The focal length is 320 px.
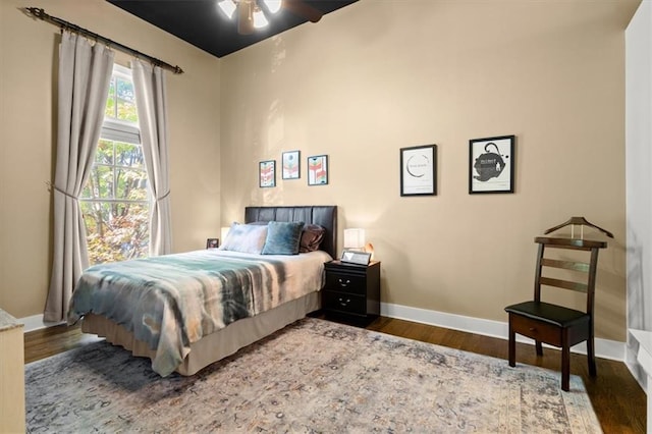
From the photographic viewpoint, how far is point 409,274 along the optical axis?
345 cm

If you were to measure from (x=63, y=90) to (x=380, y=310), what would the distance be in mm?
4081

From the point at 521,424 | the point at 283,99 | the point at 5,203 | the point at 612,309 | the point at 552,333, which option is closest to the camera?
the point at 521,424

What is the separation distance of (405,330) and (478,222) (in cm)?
127

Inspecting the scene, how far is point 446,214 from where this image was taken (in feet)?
10.6

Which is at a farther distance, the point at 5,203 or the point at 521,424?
the point at 5,203

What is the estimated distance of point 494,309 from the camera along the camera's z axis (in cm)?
299

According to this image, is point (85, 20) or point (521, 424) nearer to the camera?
point (521, 424)

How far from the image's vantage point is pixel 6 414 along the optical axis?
1.15 metres

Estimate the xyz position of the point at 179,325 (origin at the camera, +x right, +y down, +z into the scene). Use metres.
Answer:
(-0.97, 0.72, 2.11)

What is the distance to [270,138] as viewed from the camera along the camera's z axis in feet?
14.8

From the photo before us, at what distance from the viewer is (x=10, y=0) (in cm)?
302

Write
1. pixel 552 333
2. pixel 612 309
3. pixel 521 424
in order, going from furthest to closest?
1. pixel 612 309
2. pixel 552 333
3. pixel 521 424

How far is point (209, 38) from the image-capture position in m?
4.45

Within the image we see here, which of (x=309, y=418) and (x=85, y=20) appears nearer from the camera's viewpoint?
(x=309, y=418)

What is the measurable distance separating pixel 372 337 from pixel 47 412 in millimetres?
2320

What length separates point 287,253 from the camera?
353cm

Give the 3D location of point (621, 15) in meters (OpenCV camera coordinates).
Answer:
(2.31, -1.57, 2.48)

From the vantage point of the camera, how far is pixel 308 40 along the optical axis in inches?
162

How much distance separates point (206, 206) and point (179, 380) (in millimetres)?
3134

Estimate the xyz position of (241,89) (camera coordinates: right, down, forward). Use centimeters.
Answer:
(-127, -193, 480)

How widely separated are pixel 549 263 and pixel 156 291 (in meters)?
2.93

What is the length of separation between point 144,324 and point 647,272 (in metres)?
3.42
